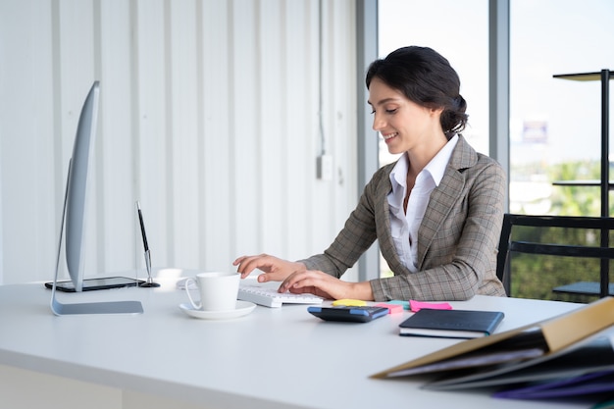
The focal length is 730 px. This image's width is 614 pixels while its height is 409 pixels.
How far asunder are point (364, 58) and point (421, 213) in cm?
203

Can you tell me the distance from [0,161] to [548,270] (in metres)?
2.34

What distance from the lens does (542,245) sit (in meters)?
1.98

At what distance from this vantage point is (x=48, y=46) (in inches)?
94.1

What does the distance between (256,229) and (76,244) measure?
1928 mm

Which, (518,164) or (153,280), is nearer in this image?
(153,280)

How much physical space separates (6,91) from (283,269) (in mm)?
1109

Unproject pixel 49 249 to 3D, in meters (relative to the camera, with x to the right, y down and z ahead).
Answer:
(-0.84, 0.15, 2.39)

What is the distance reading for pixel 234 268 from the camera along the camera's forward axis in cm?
320

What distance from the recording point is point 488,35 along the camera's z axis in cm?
345

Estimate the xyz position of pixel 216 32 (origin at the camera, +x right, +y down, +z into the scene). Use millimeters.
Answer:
(-377, -713, 3041)

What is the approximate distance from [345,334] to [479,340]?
366mm

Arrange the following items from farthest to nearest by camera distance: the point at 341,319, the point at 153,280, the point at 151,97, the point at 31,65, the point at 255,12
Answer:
1. the point at 255,12
2. the point at 151,97
3. the point at 31,65
4. the point at 153,280
5. the point at 341,319

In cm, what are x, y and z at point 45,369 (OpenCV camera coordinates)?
(-37, 23, 103)

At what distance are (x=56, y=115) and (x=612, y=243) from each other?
2306 mm

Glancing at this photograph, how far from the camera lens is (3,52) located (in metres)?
2.25

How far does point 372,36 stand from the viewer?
3883 mm

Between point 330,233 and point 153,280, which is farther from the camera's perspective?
point 330,233

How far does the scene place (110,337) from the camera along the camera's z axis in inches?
45.0

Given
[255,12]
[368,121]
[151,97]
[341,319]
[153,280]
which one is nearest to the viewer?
[341,319]

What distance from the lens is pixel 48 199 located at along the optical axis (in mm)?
2395

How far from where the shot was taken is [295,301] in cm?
143

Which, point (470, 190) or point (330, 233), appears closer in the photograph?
point (470, 190)
